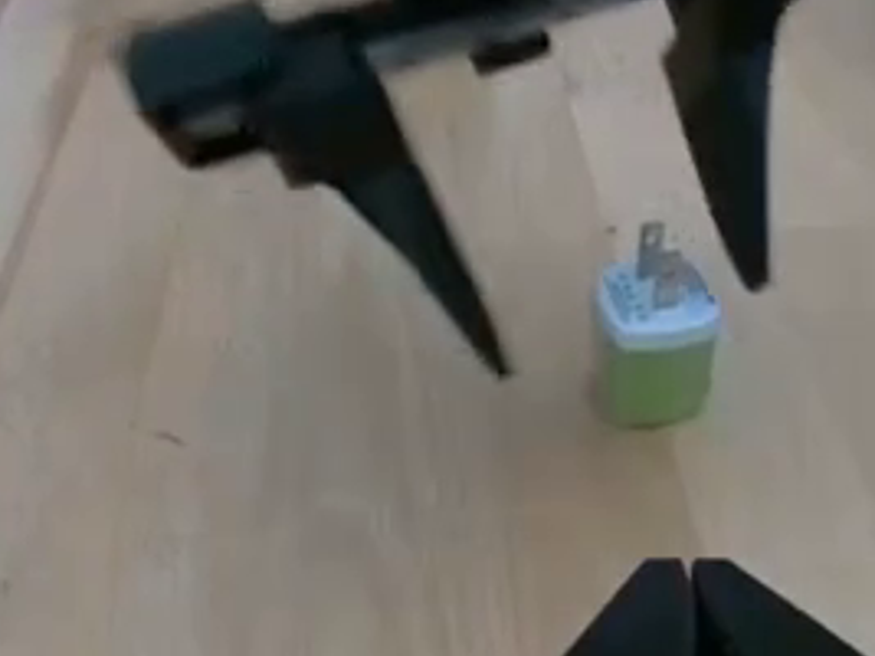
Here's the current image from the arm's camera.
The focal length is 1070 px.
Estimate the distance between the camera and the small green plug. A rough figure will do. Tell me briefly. The small green plug sits about 272 millimetres away.
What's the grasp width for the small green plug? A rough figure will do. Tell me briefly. Around 32 millimetres across.
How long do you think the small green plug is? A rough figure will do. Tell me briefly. I make the small green plug about 54 millimetres.
